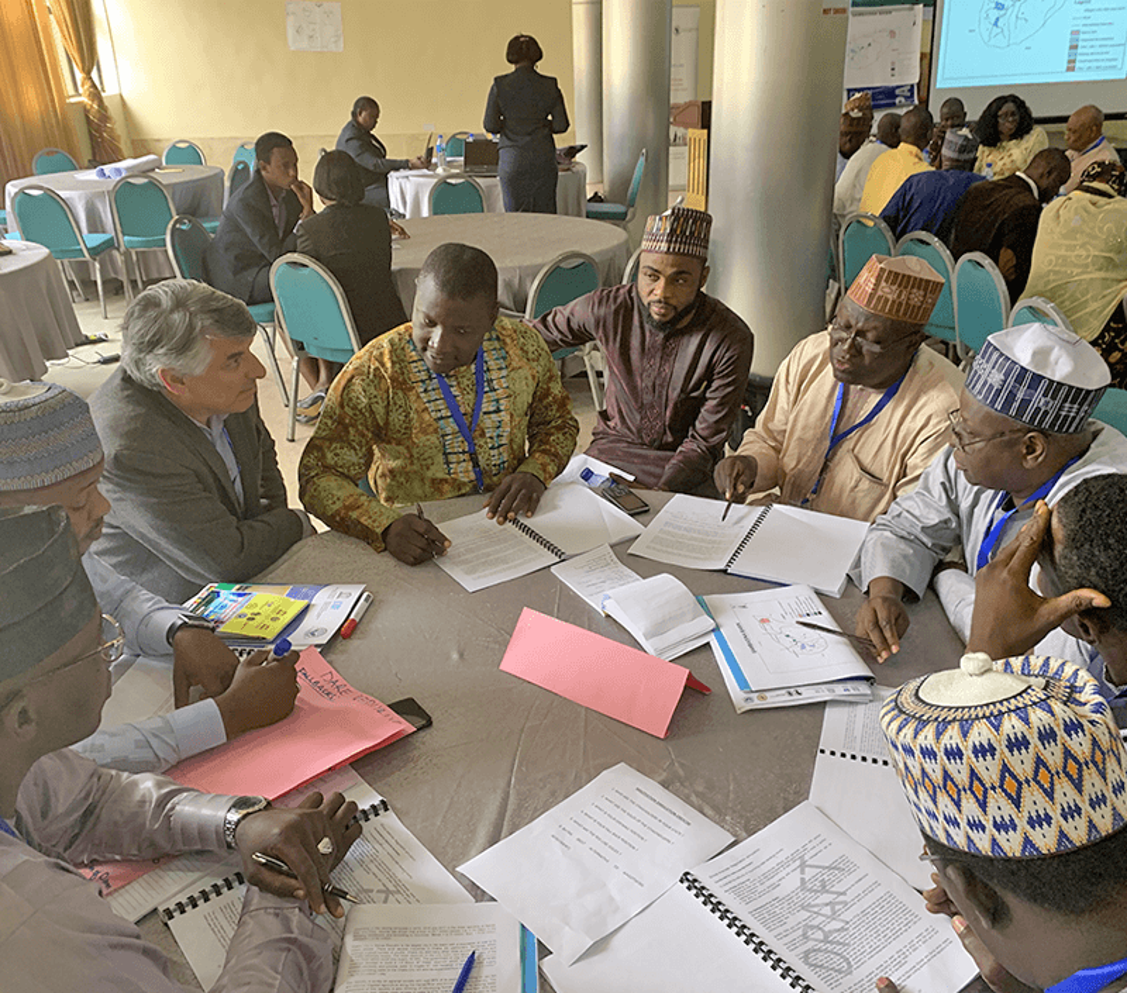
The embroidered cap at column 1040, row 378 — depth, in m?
2.196 m.

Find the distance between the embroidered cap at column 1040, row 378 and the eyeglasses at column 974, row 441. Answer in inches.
6.5 in.

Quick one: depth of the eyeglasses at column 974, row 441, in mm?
2291 mm.

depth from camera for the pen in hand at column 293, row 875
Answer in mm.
1730 mm.

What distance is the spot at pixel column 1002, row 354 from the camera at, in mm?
2254 mm.

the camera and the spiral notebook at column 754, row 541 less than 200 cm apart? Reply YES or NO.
NO.

